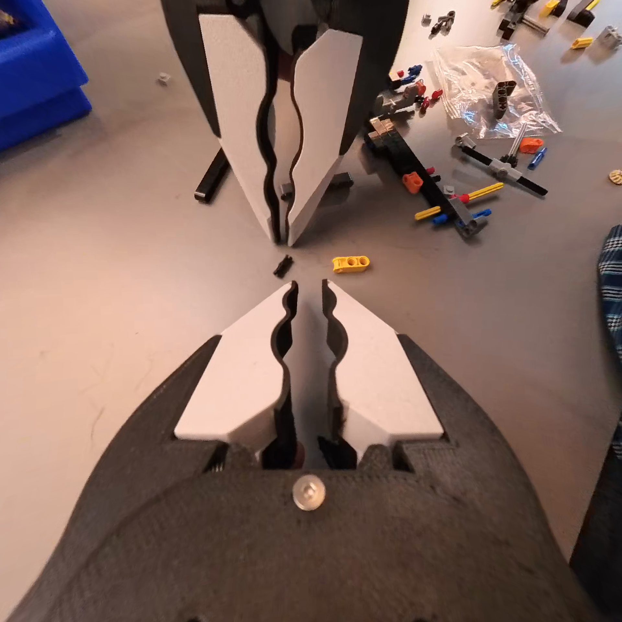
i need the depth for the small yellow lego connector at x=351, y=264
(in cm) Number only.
17.4
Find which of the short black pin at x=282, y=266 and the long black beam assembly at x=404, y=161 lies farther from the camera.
long black beam assembly
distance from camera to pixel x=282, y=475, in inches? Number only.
2.0
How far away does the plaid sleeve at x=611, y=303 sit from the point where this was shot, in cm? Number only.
16.5
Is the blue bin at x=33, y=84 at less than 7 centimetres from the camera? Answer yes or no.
no
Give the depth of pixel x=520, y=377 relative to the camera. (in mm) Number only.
158
